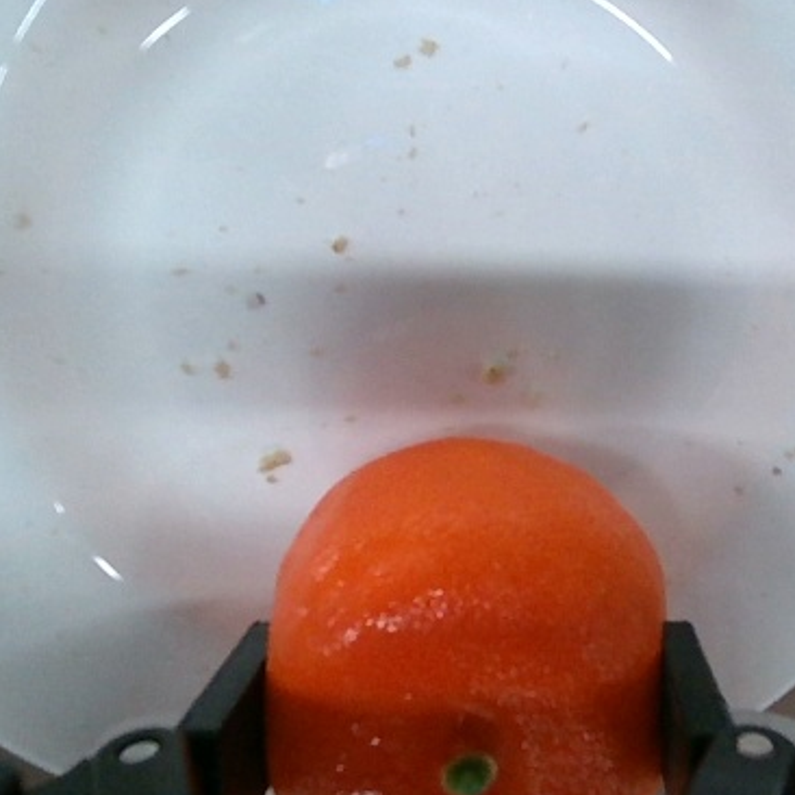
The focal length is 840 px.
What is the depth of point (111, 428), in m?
0.168
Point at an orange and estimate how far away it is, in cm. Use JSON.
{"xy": [465, 650], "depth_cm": 12.2}
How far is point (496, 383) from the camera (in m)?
0.182
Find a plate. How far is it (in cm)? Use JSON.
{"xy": [279, 146], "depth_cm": 15.8}
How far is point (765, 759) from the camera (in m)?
0.107
